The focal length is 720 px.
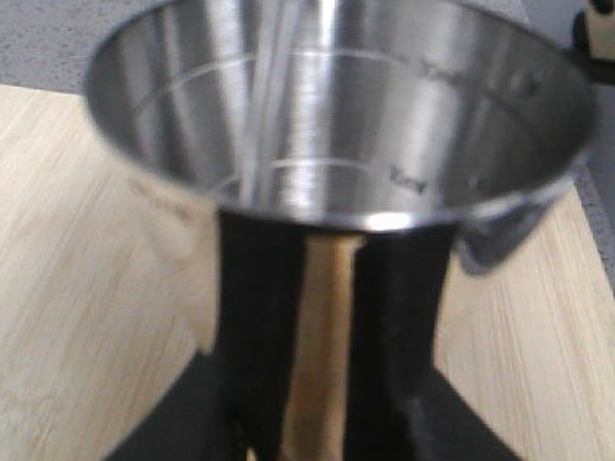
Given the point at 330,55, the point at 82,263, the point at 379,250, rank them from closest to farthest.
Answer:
the point at 379,250
the point at 330,55
the point at 82,263

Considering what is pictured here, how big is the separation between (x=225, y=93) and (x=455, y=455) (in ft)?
0.21

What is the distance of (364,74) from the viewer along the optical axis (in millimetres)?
115

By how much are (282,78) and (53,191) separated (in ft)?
0.55

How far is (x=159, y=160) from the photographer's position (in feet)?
0.34

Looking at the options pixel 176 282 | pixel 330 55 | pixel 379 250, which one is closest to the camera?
pixel 379 250

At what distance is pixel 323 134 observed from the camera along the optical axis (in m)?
0.12

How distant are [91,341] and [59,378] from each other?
14 mm

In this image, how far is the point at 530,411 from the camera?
8.19 inches

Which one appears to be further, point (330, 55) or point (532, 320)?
point (532, 320)

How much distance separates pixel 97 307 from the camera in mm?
220

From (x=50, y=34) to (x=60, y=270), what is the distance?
0.20 meters

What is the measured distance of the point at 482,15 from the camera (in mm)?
100

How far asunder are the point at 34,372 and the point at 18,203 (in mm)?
73

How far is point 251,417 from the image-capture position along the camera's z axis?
81mm

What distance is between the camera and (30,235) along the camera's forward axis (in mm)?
239

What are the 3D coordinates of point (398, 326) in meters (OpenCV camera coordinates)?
(0.009, 0.009, 0.073)

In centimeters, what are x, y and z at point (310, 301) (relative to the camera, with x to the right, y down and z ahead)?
(0.0, 0.7, 6.9)

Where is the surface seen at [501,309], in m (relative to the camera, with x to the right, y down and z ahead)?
(0.062, 0.025, 0.236)

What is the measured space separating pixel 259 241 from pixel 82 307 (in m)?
0.17

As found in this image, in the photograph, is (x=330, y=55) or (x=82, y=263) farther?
(x=82, y=263)

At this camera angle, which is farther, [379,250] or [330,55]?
[330,55]

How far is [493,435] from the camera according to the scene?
8.1cm
